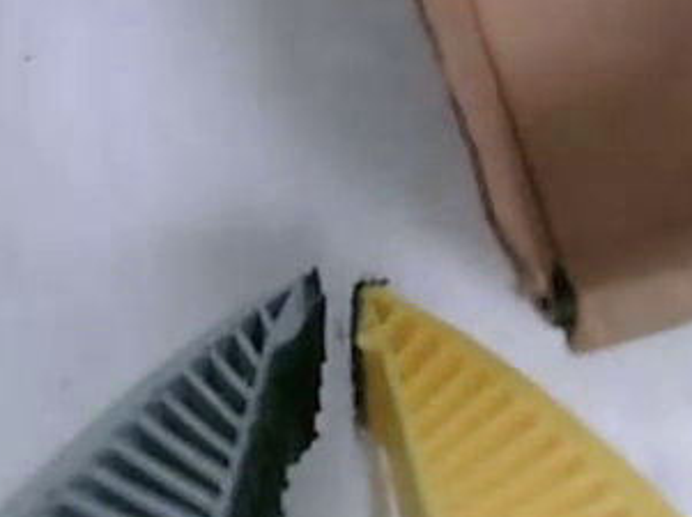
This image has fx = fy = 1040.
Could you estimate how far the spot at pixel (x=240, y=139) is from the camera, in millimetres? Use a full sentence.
Looking through the camera, the spot at pixel (x=240, y=139) is about 150 mm away.

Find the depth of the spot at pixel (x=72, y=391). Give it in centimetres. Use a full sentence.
The spot at pixel (x=72, y=391) sits 15.5 cm from the camera.

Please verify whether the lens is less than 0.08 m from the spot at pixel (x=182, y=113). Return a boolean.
false

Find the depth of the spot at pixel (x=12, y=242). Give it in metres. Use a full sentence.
Measured from the camera, the spot at pixel (x=12, y=242) is 0.155 m away.

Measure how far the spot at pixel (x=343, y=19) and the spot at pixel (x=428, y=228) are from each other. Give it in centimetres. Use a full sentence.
The actual distance between the spot at pixel (x=343, y=19) and the spot at pixel (x=428, y=228) is close to 3.2 cm.

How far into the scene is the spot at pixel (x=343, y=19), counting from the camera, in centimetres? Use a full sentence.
The spot at pixel (x=343, y=19) has a depth from the camera of 14.7 cm.

